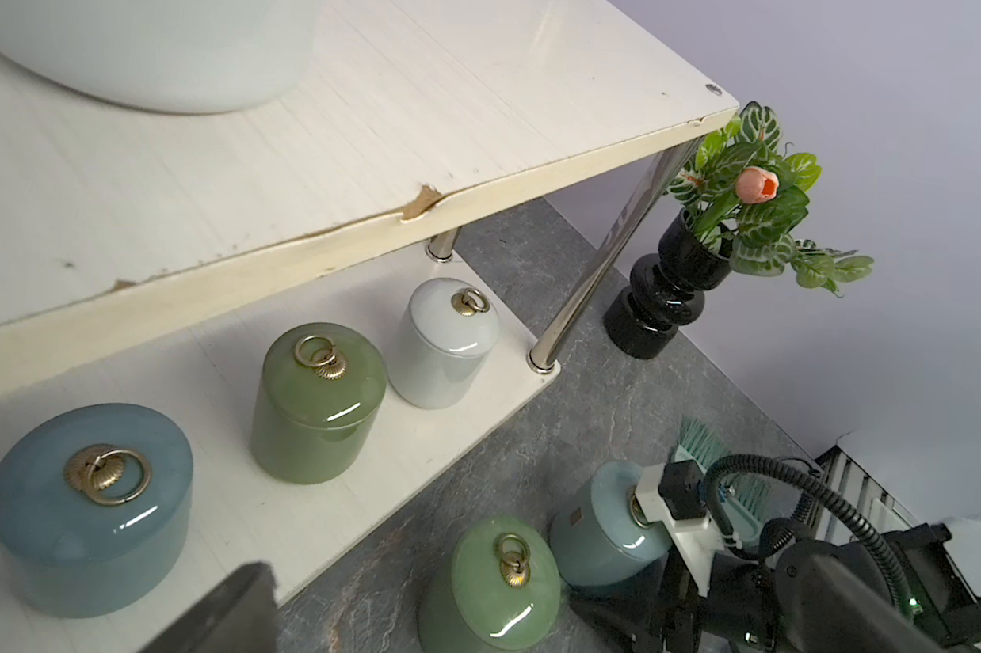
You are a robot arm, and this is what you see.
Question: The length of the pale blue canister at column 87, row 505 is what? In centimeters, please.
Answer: 9.8

